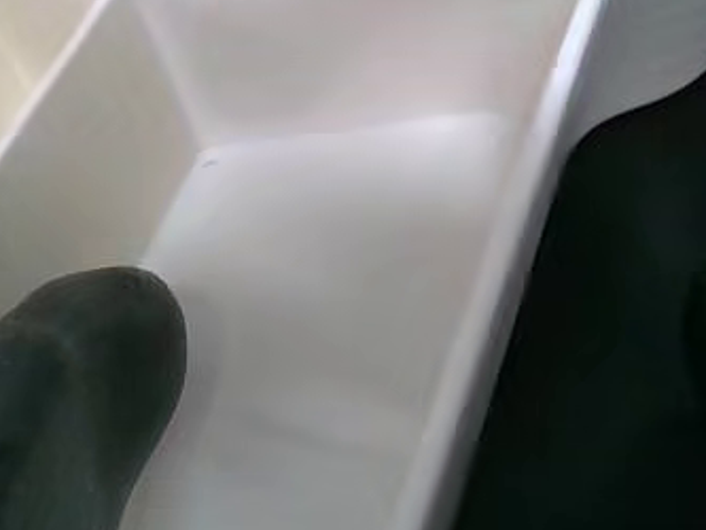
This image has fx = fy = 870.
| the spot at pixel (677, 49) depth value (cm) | 11.6 |
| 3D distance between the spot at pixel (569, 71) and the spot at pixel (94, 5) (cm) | 5.7 |
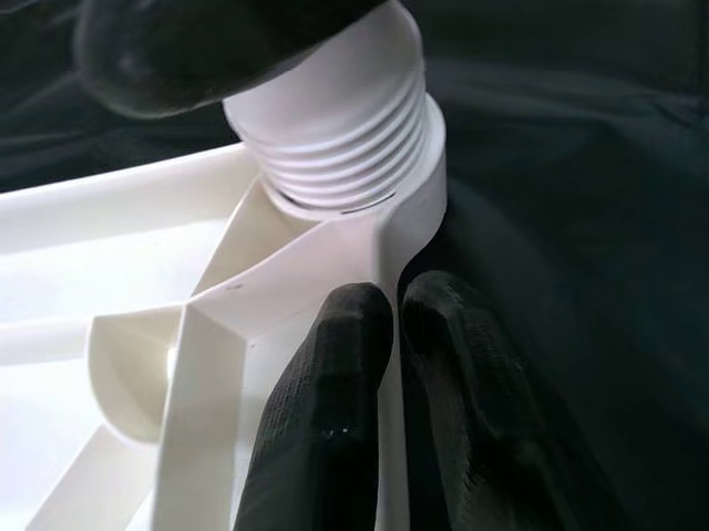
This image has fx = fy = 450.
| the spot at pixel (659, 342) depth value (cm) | 12.7 |
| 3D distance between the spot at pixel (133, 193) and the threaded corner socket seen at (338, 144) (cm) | 10.8 |
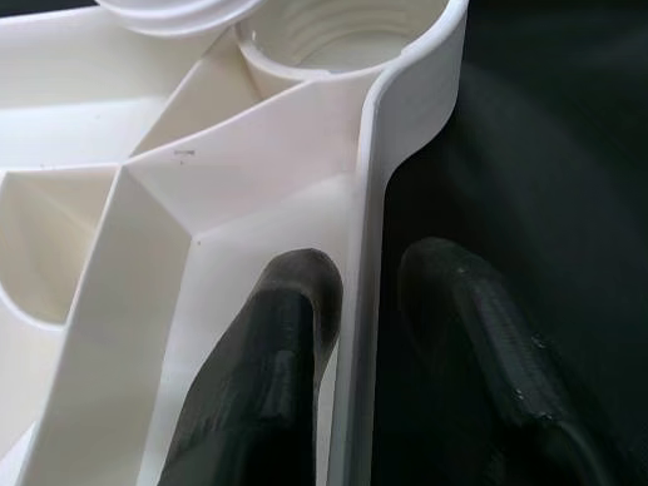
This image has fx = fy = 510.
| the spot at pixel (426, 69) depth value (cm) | 11.4 |
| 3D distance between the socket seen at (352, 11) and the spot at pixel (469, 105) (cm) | 4.6 |
